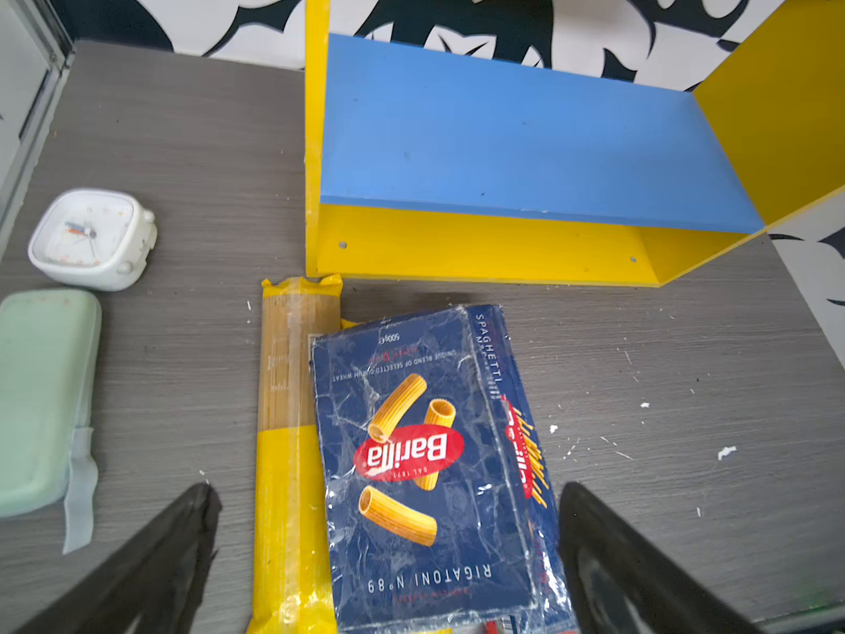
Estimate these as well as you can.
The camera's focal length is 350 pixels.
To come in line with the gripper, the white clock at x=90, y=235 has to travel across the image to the right.
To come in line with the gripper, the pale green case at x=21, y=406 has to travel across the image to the right.
